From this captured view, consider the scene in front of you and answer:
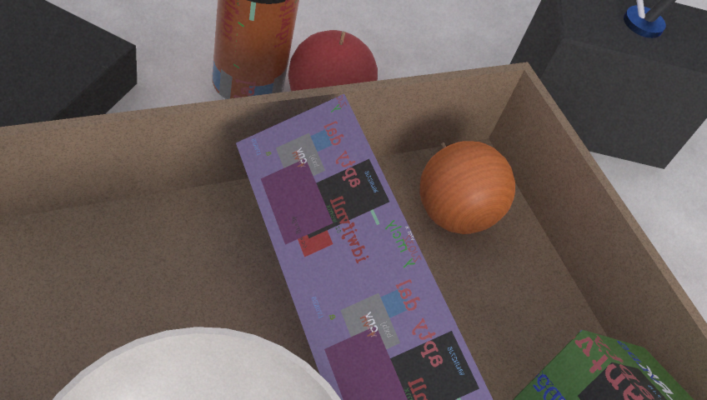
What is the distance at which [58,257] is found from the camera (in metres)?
0.435

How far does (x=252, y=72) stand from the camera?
0.509 meters

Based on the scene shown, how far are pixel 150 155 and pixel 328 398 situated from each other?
196 millimetres

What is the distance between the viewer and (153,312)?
42.6cm

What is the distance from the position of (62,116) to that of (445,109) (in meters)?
0.252

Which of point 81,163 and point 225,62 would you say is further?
point 225,62

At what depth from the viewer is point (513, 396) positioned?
441 mm

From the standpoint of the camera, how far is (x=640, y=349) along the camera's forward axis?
41.0cm

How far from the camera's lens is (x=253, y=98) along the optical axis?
44.4cm

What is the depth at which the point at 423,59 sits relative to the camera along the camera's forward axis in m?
0.614

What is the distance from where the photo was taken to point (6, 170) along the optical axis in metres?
0.412

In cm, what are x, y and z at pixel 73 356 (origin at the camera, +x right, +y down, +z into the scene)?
(-15.1, 8.5, 40.1)

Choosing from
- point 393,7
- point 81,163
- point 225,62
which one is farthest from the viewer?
point 393,7

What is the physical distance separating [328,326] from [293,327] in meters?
0.081

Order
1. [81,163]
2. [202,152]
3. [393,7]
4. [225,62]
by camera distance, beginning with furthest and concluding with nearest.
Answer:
[393,7] → [225,62] → [202,152] → [81,163]

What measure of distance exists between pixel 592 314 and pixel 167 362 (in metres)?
0.283

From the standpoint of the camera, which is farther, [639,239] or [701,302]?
[701,302]

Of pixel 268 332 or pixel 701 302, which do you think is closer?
pixel 268 332

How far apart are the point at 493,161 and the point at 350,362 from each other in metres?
0.179

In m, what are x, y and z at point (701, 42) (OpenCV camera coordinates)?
(0.252, -0.114, 0.537)

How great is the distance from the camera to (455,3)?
670mm

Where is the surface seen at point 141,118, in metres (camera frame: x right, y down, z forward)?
(-0.119, -0.046, 0.417)

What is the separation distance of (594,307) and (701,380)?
0.286 feet
